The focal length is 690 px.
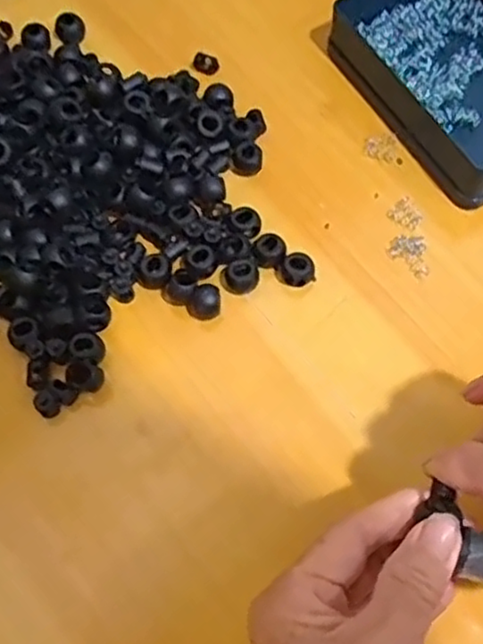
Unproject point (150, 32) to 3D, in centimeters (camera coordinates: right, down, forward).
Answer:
(-5.6, -18.1, 46.2)

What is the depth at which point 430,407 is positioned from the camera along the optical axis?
33.0cm

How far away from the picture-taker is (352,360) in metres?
0.347

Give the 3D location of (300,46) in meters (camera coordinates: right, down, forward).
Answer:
(0.038, -0.172, 0.451)

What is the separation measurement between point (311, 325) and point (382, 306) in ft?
0.129

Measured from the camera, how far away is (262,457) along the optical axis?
0.325 meters

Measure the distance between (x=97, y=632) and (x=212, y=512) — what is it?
0.232ft

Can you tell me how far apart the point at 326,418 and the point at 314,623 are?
11.9 centimetres

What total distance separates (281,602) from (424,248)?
0.210 m

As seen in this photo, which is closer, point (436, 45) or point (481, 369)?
point (481, 369)

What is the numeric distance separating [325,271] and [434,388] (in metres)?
0.085

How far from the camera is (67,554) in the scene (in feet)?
1.023

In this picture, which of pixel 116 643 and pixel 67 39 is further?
pixel 67 39

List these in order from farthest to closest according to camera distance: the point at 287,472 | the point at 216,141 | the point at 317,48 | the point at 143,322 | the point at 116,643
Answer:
the point at 317,48, the point at 216,141, the point at 143,322, the point at 287,472, the point at 116,643

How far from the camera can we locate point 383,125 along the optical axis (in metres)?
0.413

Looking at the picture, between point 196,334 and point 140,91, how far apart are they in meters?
0.145

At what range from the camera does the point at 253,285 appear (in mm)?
365

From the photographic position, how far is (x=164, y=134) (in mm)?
396

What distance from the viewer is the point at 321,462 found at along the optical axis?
1.063 feet

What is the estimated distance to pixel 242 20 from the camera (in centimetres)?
46.3

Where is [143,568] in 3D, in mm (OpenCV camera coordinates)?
(-44, 111, 305)

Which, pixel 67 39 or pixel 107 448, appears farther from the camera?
pixel 67 39

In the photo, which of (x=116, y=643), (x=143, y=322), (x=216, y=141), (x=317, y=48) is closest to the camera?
(x=116, y=643)
